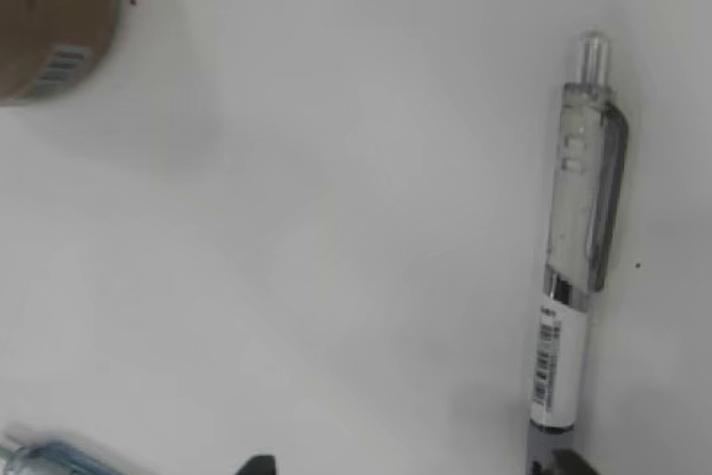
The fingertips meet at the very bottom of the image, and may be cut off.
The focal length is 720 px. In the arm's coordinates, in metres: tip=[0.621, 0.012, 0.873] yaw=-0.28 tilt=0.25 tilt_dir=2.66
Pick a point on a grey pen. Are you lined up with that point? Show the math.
Grey pen: pixel (54, 471)
Spot straight below the gripper: (471, 318)
Error right in the image: about -0.124 m
Error up in the image: about -0.057 m
Image right, in the arm's axes = (cos(yaw), sin(yaw)) = (cos(-0.28), sin(-0.28)) = (0.961, -0.276)
Image up, in the arm's axes = (-sin(yaw), cos(yaw)) = (0.276, 0.961)
Move = error right * image right + error up * image up = -0.124 * (0.961, -0.276) + (-0.057) * (0.276, 0.961) = (-0.135, -0.021) m
New position = tip + move = (0.621, 0.012) + (-0.135, -0.021) = (0.486, -0.009) m
Distance to move = sqrt((-0.135)^2 + (-0.021)^2) = 0.137 m
Lined up (within 0.02 m)? 0.137 >= 0.02, so no
